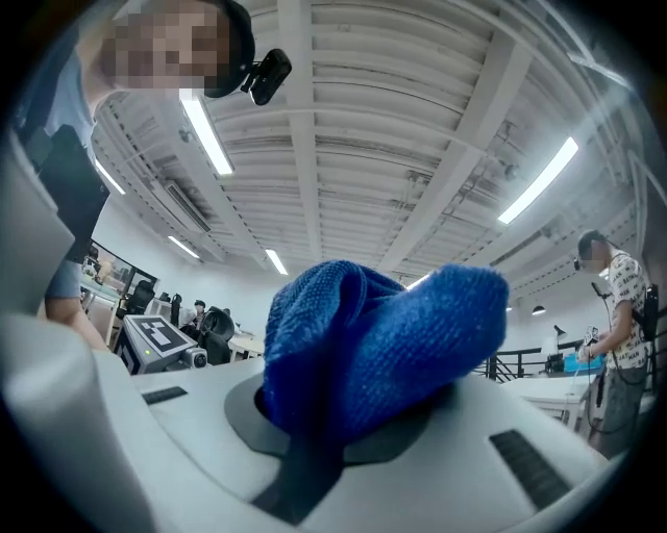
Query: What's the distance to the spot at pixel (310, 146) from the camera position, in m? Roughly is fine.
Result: Depth: 1.31 m.
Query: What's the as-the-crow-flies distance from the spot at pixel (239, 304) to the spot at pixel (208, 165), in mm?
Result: Looks like 3139 mm.
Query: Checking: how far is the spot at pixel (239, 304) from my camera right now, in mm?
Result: I'd say 3579 mm.
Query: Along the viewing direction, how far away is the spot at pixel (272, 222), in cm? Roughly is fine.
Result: The camera is 278 cm from the spot at pixel (272, 222).
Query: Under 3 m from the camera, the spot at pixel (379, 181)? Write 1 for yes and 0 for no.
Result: 1
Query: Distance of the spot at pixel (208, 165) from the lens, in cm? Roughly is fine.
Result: About 172 cm from the camera.
